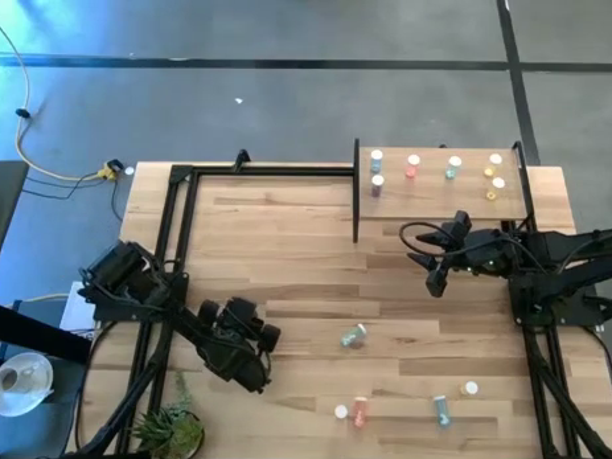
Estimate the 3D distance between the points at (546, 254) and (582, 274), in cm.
19.7
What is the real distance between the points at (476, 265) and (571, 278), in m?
0.246
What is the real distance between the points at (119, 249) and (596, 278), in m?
0.879
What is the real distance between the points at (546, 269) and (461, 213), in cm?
19.8
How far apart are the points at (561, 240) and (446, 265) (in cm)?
20.6
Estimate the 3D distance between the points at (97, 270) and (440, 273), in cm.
58.7
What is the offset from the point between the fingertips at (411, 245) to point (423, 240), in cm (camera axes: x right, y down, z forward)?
2.6, -1.1, 0.1
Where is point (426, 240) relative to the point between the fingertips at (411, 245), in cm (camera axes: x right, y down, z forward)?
3.0, -1.1, -0.2
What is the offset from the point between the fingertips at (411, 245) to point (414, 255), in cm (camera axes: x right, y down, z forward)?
0.0, 2.1, -2.9
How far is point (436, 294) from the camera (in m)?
0.809
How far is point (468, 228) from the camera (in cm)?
86.8
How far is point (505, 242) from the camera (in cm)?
69.6
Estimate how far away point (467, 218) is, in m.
0.853
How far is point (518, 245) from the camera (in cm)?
74.0
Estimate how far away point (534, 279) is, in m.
0.934
